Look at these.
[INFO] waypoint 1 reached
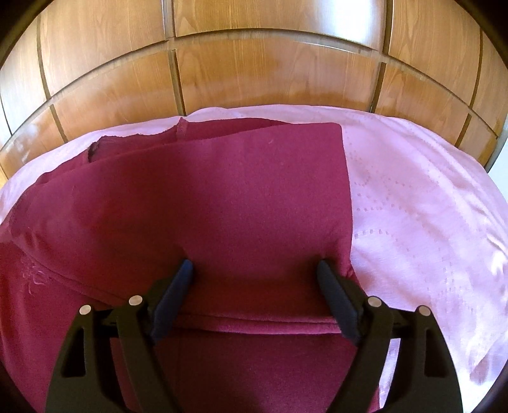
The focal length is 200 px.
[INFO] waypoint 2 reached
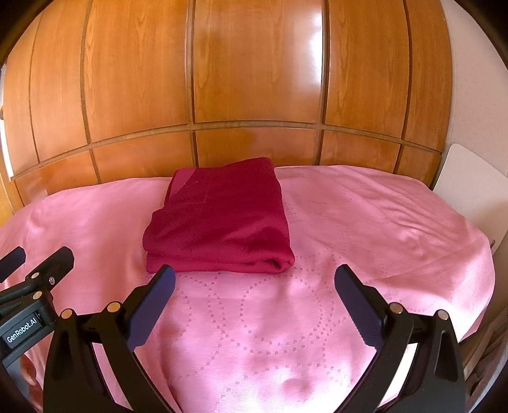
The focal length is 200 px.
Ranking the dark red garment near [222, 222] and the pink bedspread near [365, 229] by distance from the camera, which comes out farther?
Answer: the pink bedspread
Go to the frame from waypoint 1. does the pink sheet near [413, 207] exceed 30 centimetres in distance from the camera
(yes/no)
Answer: no
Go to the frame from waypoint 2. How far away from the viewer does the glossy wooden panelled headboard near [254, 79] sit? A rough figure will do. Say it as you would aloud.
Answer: forty-three centimetres
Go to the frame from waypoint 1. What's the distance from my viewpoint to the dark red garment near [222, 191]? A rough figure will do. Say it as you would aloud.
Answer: twelve centimetres
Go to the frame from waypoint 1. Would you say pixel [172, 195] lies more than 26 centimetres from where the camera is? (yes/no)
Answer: no
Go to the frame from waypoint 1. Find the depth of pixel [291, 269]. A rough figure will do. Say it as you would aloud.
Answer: ten centimetres
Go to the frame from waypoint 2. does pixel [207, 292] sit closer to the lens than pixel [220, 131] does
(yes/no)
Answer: yes
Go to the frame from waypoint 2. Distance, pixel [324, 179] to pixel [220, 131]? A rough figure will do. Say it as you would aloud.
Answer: thirty-one centimetres
